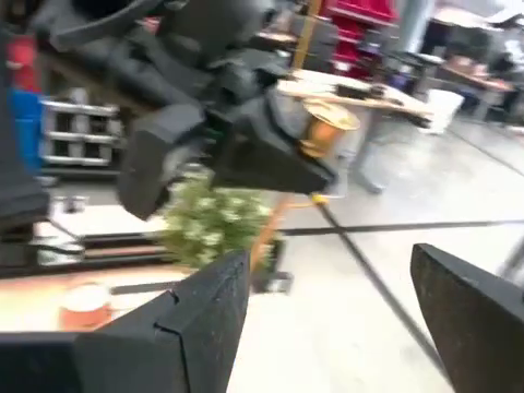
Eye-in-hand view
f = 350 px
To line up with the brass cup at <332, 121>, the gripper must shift right.
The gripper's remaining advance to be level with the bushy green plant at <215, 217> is 353 millimeters.
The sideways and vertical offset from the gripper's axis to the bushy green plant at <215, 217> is 123 millimeters left and 141 millimeters down.
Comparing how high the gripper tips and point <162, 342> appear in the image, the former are higher.
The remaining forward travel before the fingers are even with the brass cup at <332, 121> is 115 millimeters.
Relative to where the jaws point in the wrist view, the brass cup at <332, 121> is 25 millimeters up.
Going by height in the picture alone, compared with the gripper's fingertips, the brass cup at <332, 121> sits higher.
